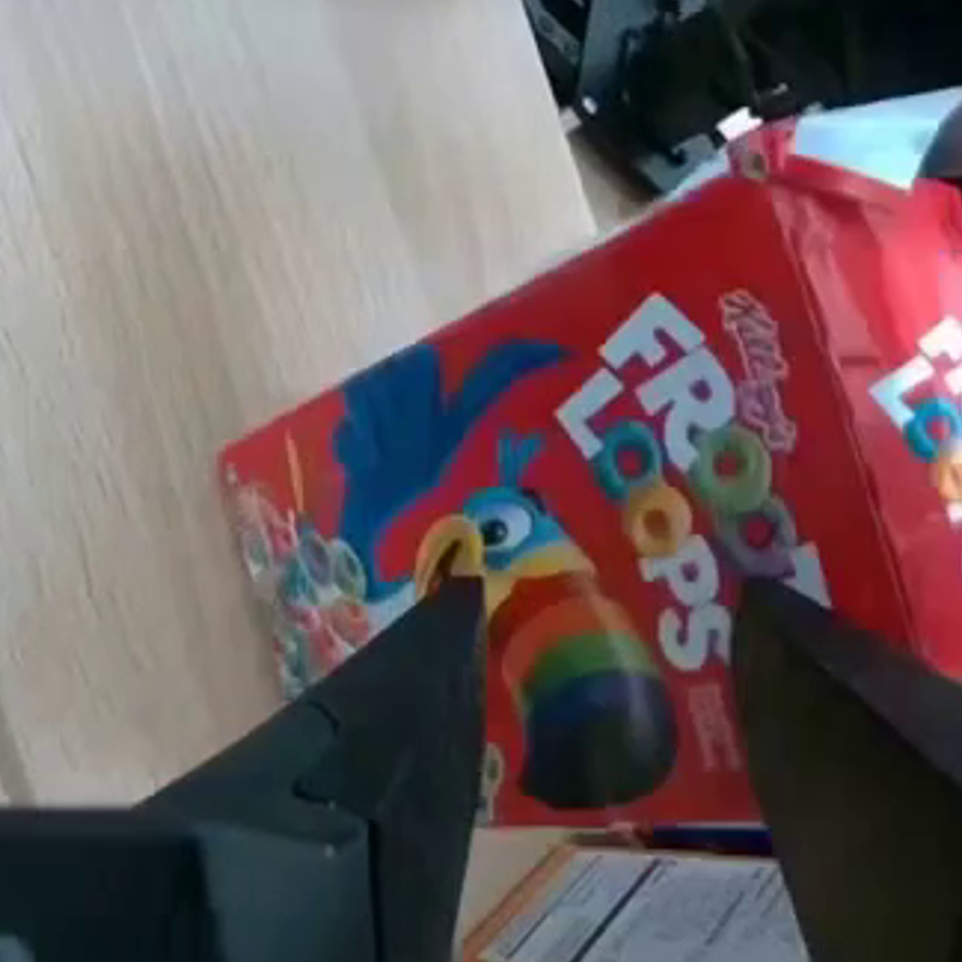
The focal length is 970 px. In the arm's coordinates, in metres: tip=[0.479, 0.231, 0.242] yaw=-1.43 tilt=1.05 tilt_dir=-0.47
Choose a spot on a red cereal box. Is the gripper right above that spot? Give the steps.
Red cereal box: pixel (690, 515)
Going straight down, the gripper lands at: (560, 637)
Gap right in the picture ≈ 0.002 m
Gap up in the picture ≈ 0.011 m
Picture right, in the arm's axes = (cos(yaw), sin(yaw)) = (cos(-1.43), sin(-1.43)) = (0.140, -0.990)
Picture up, in the arm's axes = (-sin(yaw), cos(yaw)) = (0.990, 0.140)
Move = gap right × picture right + gap up × picture up = 0.002 × (0.140, -0.990) + 0.011 × (0.990, 0.140) = (0.011, 0.000) m
Target = tip + move = (0.479, 0.231) + (0.011, 0.000) = (0.490, 0.231) m
Length of the move = √(0.011² + 0.000²) = 0.011 m
Lined up (within 0.02 m)? 0.011 < 0.02, so yes
